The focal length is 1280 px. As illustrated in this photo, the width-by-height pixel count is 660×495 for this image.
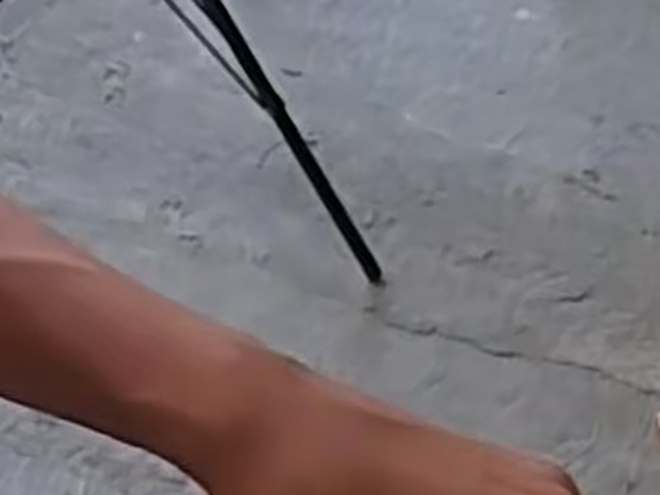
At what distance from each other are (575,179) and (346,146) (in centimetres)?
24.0

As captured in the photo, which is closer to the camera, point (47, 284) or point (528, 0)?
point (47, 284)

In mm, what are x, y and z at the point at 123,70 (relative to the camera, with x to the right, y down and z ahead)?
(-223, -193, 1425)

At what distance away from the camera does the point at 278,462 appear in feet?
1.196

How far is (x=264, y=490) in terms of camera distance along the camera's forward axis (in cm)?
36.6

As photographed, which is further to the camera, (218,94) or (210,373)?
(218,94)

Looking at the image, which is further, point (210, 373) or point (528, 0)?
point (528, 0)

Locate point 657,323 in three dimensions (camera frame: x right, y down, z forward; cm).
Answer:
(30.7, 7.2, 118.3)

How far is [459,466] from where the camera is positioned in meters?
0.371

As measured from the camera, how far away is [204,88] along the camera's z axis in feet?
4.521

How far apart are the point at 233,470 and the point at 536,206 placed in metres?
0.950

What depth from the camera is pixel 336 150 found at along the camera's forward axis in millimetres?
1331

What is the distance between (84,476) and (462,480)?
0.796m

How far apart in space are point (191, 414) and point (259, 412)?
1.9 centimetres

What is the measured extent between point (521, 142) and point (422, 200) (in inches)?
5.17

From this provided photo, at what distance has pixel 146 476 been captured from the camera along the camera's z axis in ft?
3.635

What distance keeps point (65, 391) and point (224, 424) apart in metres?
0.055

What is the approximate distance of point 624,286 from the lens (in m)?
1.215

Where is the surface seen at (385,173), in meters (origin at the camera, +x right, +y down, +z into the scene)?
(0.057, -0.076, 1.312)

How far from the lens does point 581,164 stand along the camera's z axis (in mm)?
1323

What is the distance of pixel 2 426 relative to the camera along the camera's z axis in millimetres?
1144
